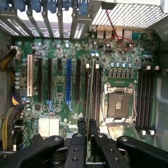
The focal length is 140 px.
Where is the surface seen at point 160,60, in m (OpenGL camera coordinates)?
(0.172, 0.054, -0.321)

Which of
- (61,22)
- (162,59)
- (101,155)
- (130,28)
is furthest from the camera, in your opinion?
(162,59)

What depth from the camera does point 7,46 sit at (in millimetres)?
263

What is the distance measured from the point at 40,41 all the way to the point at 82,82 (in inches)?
4.92

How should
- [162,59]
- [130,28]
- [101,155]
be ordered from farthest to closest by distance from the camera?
[162,59], [130,28], [101,155]

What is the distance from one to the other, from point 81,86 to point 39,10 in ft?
0.575

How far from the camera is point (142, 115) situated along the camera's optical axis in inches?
12.88

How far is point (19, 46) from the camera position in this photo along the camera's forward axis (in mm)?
282

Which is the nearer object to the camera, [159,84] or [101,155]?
[101,155]

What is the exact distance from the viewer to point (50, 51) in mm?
292

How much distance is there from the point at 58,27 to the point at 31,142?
0.679 feet

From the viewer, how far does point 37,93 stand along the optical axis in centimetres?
29.3

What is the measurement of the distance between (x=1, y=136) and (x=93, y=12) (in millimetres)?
233

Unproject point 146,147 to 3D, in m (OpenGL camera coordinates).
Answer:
(0.042, -0.042, -0.093)

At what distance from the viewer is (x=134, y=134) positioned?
1.076ft

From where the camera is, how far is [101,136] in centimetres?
11.3

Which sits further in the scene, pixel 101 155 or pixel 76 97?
pixel 76 97

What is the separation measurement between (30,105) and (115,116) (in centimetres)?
19.2

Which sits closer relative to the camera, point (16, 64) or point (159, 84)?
point (16, 64)

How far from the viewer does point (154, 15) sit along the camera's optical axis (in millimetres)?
217

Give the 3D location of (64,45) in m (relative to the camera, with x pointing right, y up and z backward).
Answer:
(-0.041, 0.083, -0.296)

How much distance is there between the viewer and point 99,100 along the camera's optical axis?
1.021 feet

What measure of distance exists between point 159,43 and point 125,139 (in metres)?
0.296
